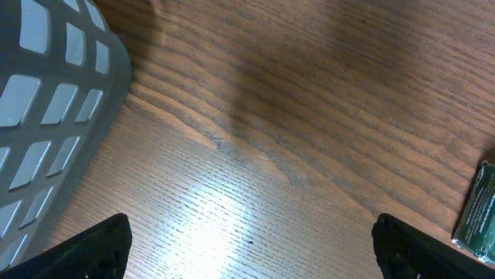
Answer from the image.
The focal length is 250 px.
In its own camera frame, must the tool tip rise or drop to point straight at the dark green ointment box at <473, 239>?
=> down
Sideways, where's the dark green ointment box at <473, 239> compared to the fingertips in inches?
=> 6.1 in right
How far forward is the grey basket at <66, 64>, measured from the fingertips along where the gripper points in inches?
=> about 2.1 in
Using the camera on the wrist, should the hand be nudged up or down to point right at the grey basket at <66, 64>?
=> up
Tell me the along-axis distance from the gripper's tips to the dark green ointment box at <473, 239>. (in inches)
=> about 2.1 in
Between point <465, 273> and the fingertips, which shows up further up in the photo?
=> the fingertips
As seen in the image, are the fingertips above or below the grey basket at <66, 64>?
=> below
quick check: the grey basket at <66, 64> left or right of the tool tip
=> left
